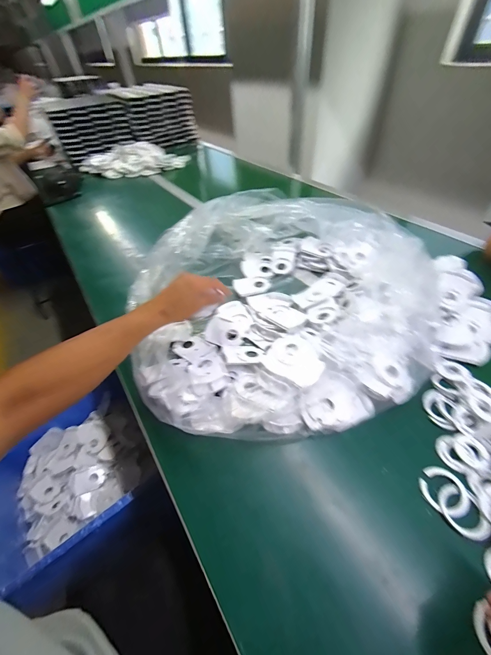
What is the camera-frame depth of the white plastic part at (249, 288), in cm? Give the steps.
Opposite edges: (233, 289), (270, 283)
Physical span across the line of sight ≈ 8.9 cm
Span in the image = √((270 − 233)² + (289 − 283)²) = 37 px
Focal length ≈ 270 px
Distance from the camera = focal length × physical span ÷ span in the image = 270 × 8.9 ÷ 37 = 64.9 cm
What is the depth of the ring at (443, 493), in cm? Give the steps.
Opposite edges: (423, 471), (468, 511)
Physical span across the line of sight ≈ 7.6 cm
Span in the image = √((468 − 423)² + (511 − 471)²) = 60 px
Distance from the camera = focal length × physical span ÷ span in the image = 270 × 7.6 ÷ 60 = 34.2 cm
